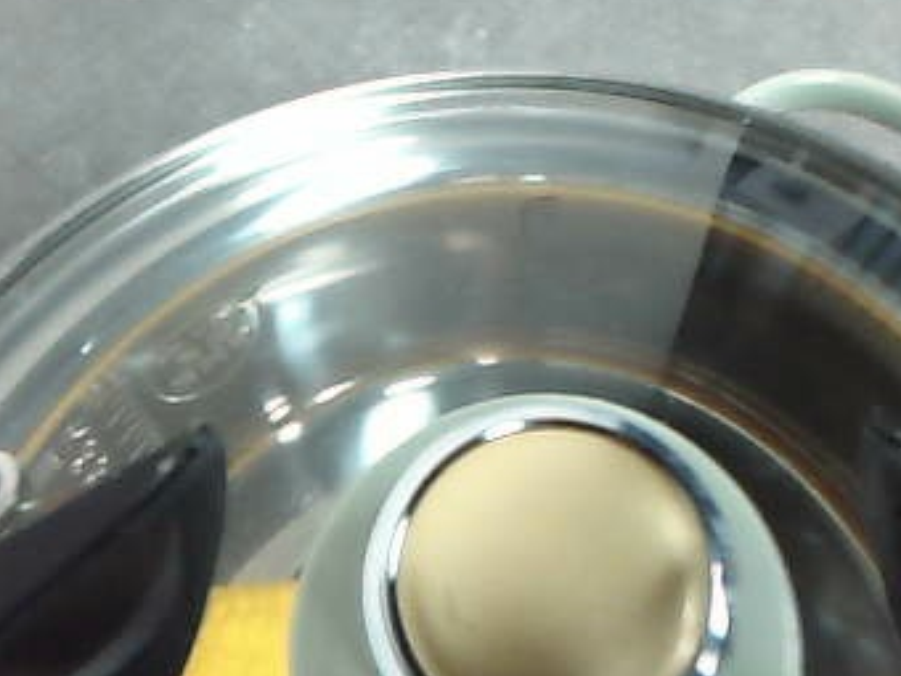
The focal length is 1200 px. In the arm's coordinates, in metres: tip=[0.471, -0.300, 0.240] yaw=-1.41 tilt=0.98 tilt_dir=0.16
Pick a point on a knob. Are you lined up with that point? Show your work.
Knob: pixel (552, 571)
Going straight down, the gripper lands at: (544, 535)
Error right in the picture ≈ 0.001 m
Error up in the picture ≈ -0.004 m
Picture right, in the arm's axes = (cos(yaw), sin(yaw)) = (cos(-1.41), sin(-1.41)) = (0.160, -0.987)
Picture up, in the arm's axes = (-sin(yaw), cos(yaw)) = (0.987, 0.160)
Move = error right × picture right + error up × picture up = 0.001 × (0.160, -0.987) + (-0.004) × (0.987, 0.160) = (-0.004, -0.002) m
Goal = tip + move = (0.471, -0.300) + (-0.004, -0.002) = (0.467, -0.302) m
Length of the move = √((-0.004)² + (-0.002)²) = 0.004 m
Lined up (within 0.02 m)? 0.004 < 0.02, so yes
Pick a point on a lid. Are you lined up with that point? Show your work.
Lid: pixel (473, 218)
Going straight down, the gripper lands at: (544, 535)
Error right in the picture ≈ -0.015 m
Error up in the picture ≈ 0.096 m
Picture right, in the arm's axes = (cos(yaw), sin(yaw)) = (cos(-1.41), sin(-1.41)) = (0.160, -0.987)
Picture up, in the arm's axes = (-sin(yaw), cos(yaw)) = (0.987, 0.160)
Move = error right × picture right + error up × picture up = -0.015 × (0.160, -0.987) + 0.096 × (0.987, 0.160) = (0.092, 0.030) m
Goal = tip + move = (0.471, -0.300) + (0.092, 0.030) = (0.563, -0.270) m
Length of the move = √(0.092² + 0.030²) = 0.097 m
Lined up (within 0.02 m)? 0.097 ≥ 0.02, so no
